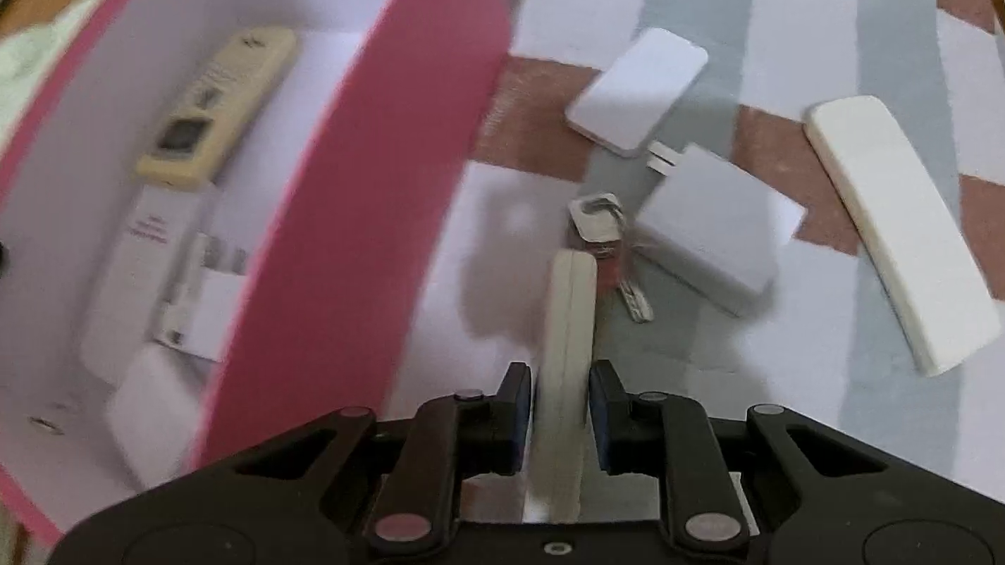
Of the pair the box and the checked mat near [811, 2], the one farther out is the checked mat.
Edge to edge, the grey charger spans 0.05 m.
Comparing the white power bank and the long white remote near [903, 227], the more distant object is the white power bank.
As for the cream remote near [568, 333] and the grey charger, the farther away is the grey charger.
